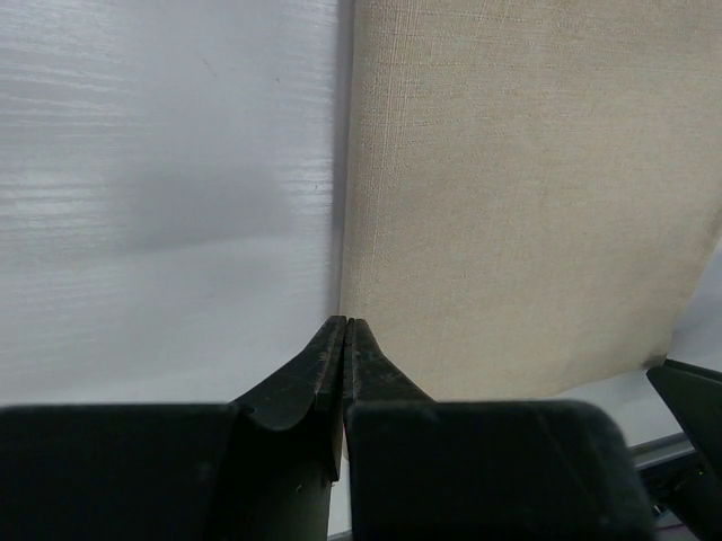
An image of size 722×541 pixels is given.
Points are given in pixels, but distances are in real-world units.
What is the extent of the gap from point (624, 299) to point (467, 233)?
142 millimetres

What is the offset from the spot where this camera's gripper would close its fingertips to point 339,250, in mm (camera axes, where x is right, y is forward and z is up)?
(-5, 40, 27)

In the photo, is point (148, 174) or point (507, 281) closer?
point (148, 174)

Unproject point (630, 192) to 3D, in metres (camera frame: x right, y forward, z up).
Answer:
(0.139, 0.228, 0.044)

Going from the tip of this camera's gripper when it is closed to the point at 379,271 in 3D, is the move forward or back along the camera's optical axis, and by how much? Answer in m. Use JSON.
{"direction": "forward", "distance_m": 0.049}

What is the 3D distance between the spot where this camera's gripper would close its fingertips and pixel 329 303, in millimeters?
54

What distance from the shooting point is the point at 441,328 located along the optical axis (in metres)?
0.232

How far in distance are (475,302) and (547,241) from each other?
48mm

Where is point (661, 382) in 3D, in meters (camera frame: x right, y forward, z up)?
(0.202, 0.297, -0.072)

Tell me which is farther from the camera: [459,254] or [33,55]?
[459,254]

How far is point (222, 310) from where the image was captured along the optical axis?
18.6cm

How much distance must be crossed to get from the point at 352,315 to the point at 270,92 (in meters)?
0.102

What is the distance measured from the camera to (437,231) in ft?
0.651

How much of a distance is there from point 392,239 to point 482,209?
45 mm

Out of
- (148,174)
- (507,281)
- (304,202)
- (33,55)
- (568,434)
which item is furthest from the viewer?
(507,281)

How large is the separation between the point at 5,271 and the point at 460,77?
0.576 ft

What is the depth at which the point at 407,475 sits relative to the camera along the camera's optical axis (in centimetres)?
3.1

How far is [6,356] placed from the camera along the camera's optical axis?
0.164m

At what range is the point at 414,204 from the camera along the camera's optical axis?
187 mm

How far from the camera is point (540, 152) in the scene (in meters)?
0.195

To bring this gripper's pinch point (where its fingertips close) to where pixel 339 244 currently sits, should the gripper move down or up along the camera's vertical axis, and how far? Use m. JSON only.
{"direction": "up", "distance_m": 0.030}

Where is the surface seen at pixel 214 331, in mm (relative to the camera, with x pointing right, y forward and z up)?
(-64, 190, -24)

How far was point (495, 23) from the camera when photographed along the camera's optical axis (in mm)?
159

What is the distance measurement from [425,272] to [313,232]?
5.9 cm

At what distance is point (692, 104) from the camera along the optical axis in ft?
0.695

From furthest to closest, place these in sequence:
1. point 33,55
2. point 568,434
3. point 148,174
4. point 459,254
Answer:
point 459,254 → point 148,174 → point 33,55 → point 568,434

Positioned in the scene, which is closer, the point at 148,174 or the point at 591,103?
the point at 148,174
